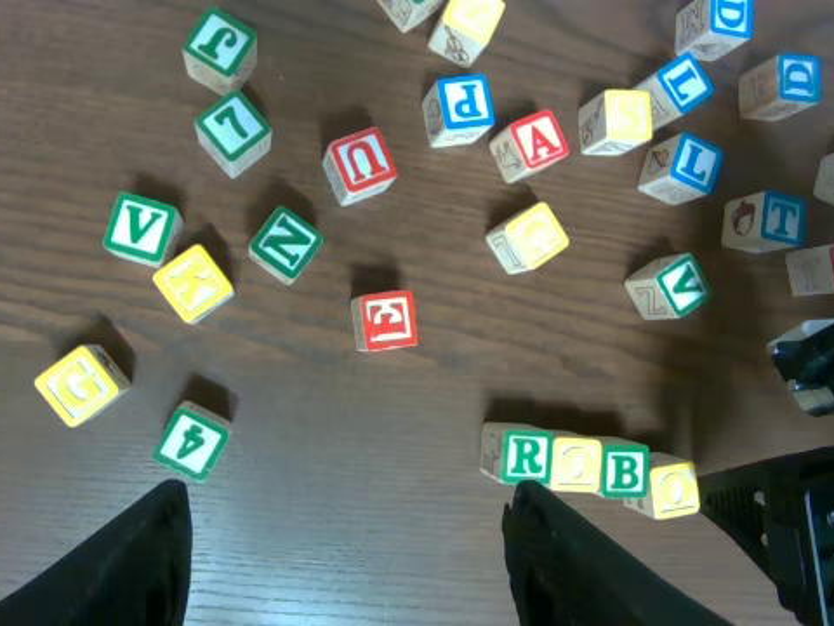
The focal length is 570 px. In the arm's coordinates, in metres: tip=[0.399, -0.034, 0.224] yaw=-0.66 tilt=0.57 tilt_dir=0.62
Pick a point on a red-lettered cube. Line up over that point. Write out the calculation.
Red-lettered cube: pixel (384, 315)
Going straight down, the gripper lands at: (270, 405)
Gap right in the picture ≈ 0.058 m
Gap up in the picture ≈ 0.050 m
Picture right, in the arm's axes = (cos(yaw), sin(yaw)) = (cos(-0.66), sin(-0.66)) = (0.790, -0.613)
Picture up, in the arm's axes = (-sin(yaw), cos(yaw)) = (0.613, 0.790)
Move = gap right · picture right + gap up · picture up = 0.058 · (0.790, -0.613) + 0.050 · (0.613, 0.790) = (0.076, 0.004) m
New position = tip + move = (0.399, -0.034) + (0.076, 0.004) = (0.475, -0.030) m
Distance to move = √(0.076² + 0.004²) = 0.076 m
Lined up to begin with (within 0.02 m)? 0.076 ≥ 0.02, so no
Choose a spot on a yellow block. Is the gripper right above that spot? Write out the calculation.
Yellow block: pixel (195, 287)
Going straight down, the gripper lands at: (270, 405)
Gap right in the picture ≈ -0.042 m
Gap up in the picture ≈ 0.062 m
Picture right, in the arm's axes = (cos(yaw), sin(yaw)) = (cos(-0.66), sin(-0.66)) = (0.790, -0.613)
Picture up, in the arm's axes = (-sin(yaw), cos(yaw)) = (0.613, 0.790)
Move = gap right · picture right + gap up · picture up = -0.042 · (0.790, -0.613) + 0.062 · (0.613, 0.790) = (0.005, 0.075) m
New position = tip + move = (0.399, -0.034) + (0.005, 0.075) = (0.404, 0.041) m
Distance to move = √(0.005² + 0.075²) = 0.075 m
Lined up (within 0.02 m)? 0.075 ≥ 0.02, so no
